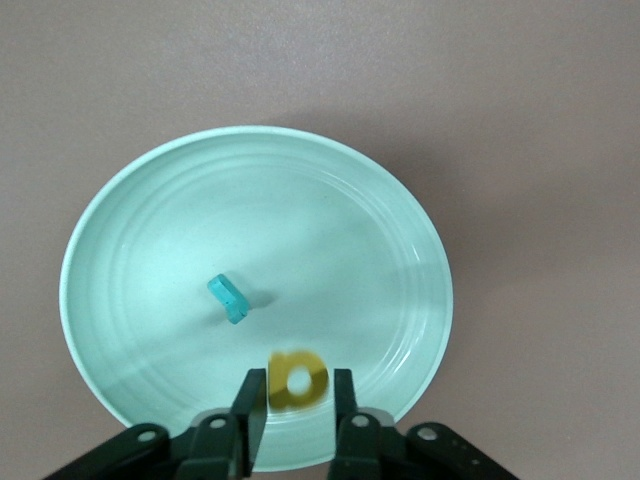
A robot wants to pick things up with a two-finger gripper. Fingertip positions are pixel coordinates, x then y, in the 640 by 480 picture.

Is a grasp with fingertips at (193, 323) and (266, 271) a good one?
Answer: Yes

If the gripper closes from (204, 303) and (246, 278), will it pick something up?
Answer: Yes

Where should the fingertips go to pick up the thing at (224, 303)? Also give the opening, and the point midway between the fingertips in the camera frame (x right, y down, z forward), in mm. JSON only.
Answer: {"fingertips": [[204, 311], [254, 280]], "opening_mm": 33, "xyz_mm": [-50, 28, 208]}

